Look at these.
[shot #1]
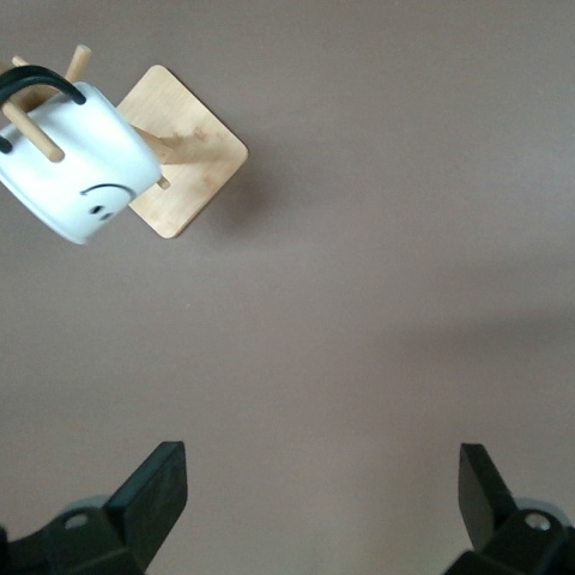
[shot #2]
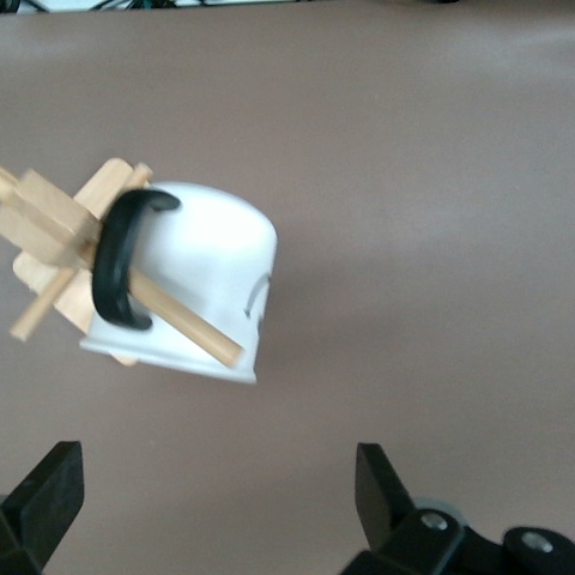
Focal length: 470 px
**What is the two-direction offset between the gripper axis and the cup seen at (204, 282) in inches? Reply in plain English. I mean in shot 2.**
Lining up the fingers on the cup seen at (204, 282) means moving them 0.4 inches left and 2.5 inches up.

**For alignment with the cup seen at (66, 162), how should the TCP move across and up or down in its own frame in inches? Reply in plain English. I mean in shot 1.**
You point straight at the cup seen at (66, 162) after moving 7.1 inches left and 5.3 inches up.

